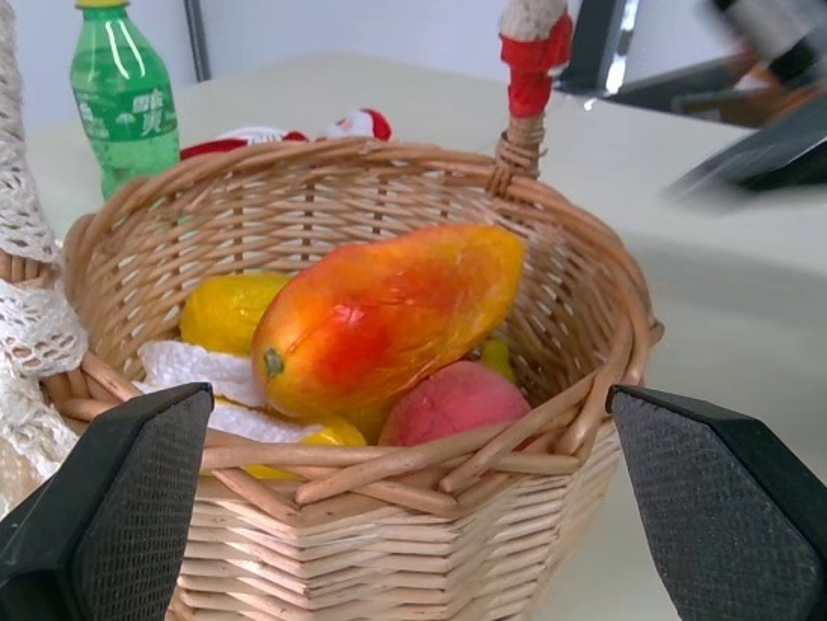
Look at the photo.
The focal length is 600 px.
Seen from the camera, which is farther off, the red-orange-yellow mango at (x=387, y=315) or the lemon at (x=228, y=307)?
I think the lemon.
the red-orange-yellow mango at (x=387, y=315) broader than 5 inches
No.
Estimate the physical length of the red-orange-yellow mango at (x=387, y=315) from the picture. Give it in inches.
close to 4 inches
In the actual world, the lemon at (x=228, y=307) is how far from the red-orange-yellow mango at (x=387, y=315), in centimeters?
Roughly 10 centimeters.
